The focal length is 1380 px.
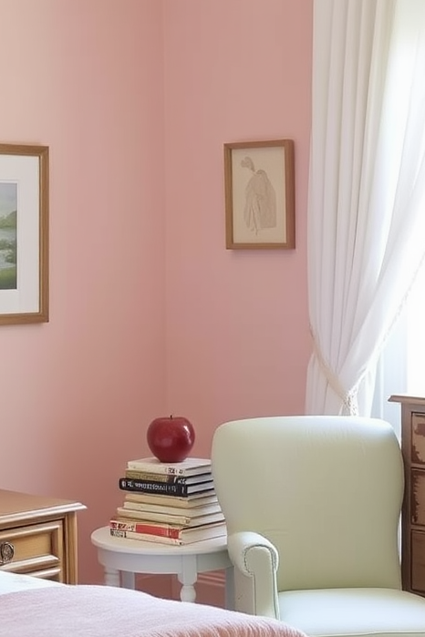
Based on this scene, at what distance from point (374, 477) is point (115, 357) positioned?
128 cm

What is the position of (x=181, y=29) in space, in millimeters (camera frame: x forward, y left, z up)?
(5061, 116, 1054)

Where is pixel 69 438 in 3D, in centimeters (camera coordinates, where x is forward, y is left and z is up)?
(482, 50, -42)

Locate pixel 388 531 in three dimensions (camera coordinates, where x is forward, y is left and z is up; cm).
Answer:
(404, -51, -63)

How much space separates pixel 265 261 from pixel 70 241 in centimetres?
69

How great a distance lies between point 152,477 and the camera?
163 inches

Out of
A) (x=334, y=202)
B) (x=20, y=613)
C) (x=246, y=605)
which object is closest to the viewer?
(x=20, y=613)

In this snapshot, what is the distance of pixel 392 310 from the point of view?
14.3 ft

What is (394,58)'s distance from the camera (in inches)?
171

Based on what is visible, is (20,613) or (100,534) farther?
(100,534)

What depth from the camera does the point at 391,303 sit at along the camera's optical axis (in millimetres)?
4341

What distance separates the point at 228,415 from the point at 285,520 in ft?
3.40

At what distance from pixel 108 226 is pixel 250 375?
74 cm

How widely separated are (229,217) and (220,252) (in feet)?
0.48

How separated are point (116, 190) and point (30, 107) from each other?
1.59 ft

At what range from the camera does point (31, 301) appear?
465 centimetres

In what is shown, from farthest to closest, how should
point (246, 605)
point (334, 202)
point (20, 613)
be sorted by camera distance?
1. point (334, 202)
2. point (246, 605)
3. point (20, 613)

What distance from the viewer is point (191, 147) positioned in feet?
16.6

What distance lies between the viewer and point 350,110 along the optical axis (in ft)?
14.5

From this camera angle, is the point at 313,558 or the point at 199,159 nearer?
the point at 313,558

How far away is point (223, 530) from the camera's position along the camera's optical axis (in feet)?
13.7

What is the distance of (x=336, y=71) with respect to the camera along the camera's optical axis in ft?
14.6

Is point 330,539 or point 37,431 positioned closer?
point 330,539
